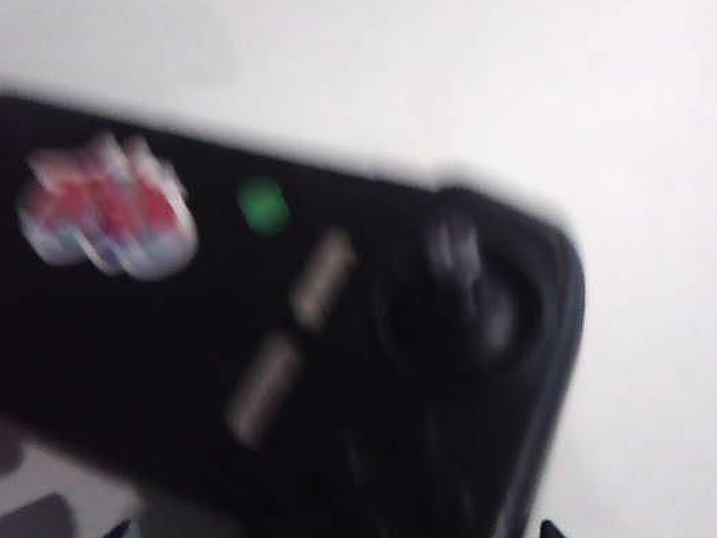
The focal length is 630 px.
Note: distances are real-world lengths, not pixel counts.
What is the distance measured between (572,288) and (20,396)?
10.8cm

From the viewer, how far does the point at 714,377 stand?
0.418 feet

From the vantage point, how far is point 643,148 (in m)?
0.16

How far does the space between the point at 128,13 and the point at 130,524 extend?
205 millimetres

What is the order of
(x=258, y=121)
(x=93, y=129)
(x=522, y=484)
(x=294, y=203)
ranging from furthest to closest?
1. (x=258, y=121)
2. (x=93, y=129)
3. (x=294, y=203)
4. (x=522, y=484)

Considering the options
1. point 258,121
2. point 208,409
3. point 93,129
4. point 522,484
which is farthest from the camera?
point 258,121

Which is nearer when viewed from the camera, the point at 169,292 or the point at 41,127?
the point at 169,292

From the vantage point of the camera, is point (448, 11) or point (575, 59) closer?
point (575, 59)

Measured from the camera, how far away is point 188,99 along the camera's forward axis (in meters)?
0.21

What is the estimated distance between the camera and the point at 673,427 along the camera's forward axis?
0.12 m

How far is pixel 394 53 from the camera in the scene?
201 mm

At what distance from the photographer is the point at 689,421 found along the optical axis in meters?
0.12

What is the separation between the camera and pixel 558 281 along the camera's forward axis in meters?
0.10

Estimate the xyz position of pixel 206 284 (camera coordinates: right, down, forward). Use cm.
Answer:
(-3.1, 0.3, 13.3)

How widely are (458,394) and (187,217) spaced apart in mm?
75

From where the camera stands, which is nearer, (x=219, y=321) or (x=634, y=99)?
(x=219, y=321)

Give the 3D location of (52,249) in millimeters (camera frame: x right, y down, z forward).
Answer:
(-68, -4, 146)

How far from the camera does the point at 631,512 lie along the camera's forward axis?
118 millimetres

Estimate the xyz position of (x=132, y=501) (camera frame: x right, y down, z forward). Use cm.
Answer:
(-5.0, 5.1, 14.2)

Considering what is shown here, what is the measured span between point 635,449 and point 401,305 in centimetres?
5.7

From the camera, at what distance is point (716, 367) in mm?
128

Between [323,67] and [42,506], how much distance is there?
0.474 ft

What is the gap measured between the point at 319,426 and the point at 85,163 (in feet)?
0.31
